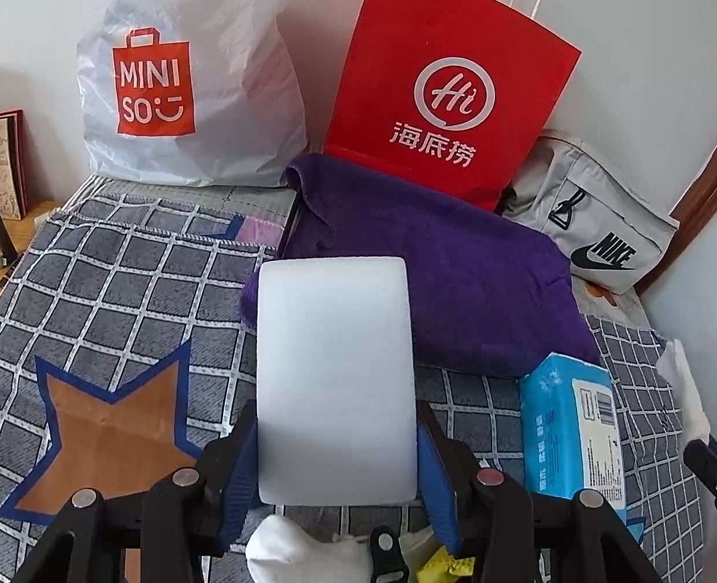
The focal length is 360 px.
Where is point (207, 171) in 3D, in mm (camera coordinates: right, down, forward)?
(-144, -118, 308)

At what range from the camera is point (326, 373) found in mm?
101

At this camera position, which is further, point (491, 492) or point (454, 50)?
point (454, 50)

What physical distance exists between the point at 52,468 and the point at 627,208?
0.685m

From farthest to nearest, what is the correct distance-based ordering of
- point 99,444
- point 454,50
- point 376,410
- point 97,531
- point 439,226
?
point 439,226, point 454,50, point 99,444, point 376,410, point 97,531

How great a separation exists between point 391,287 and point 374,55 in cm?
29.0

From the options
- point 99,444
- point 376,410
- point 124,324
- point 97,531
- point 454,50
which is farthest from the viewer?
point 454,50

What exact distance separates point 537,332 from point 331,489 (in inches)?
13.14

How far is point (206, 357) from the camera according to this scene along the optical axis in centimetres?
23.5

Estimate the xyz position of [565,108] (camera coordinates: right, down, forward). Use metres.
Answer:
(0.315, -0.281, 0.419)

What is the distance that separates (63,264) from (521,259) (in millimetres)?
509

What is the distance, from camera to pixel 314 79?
38.8cm

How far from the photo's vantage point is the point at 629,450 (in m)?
0.288

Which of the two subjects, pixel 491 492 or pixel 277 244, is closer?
pixel 491 492

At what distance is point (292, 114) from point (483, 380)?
317mm

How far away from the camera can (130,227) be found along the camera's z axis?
27.9cm

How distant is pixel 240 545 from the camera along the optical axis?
0.166 metres

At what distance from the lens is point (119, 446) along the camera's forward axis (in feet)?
0.575

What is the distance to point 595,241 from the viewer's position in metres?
0.417

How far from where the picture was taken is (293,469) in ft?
0.301

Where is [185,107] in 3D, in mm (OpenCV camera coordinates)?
(-141, -158, 246)

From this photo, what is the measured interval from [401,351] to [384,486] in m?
0.042

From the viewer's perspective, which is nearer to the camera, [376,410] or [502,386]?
[376,410]
